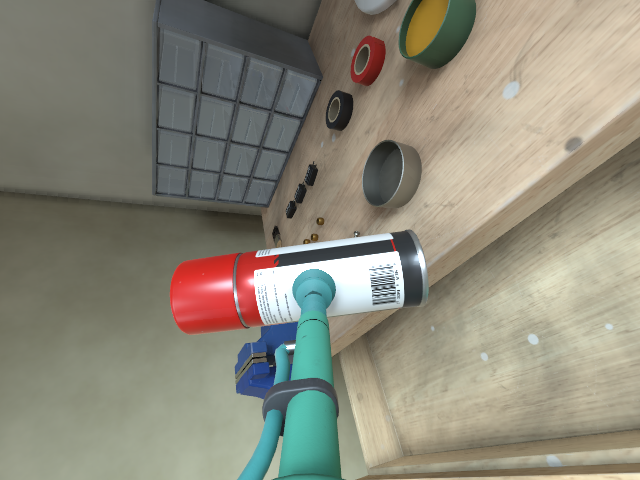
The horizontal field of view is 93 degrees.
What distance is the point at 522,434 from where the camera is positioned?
38.8cm

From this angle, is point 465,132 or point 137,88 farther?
point 137,88

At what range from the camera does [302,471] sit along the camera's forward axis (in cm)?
7.8

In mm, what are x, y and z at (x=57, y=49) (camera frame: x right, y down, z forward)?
(-526, -382, 608)

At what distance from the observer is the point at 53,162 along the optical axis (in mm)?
803

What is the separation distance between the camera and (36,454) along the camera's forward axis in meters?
0.581

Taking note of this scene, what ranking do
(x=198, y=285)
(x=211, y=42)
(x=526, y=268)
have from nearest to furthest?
(x=198, y=285)
(x=526, y=268)
(x=211, y=42)

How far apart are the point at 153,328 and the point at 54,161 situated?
0.513 metres

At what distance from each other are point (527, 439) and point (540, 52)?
433 millimetres

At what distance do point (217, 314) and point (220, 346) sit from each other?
26.27 inches

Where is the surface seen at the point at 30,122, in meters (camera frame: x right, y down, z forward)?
(-0.676, -0.274, 0.709)

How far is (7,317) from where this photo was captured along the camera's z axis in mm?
683

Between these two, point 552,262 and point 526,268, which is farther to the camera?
point 526,268

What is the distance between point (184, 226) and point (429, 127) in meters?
0.874

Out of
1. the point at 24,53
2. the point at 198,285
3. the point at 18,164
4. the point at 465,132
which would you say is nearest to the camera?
the point at 198,285

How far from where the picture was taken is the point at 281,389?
0.358ft

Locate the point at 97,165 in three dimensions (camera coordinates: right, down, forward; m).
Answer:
(-0.614, -0.206, 0.838)

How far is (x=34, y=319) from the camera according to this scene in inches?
27.59

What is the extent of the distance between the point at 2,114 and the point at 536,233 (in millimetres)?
1068

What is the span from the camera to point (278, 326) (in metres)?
0.581

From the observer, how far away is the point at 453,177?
0.313 meters

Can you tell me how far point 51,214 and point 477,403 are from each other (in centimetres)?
111.2

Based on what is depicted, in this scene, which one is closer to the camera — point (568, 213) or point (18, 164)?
point (568, 213)
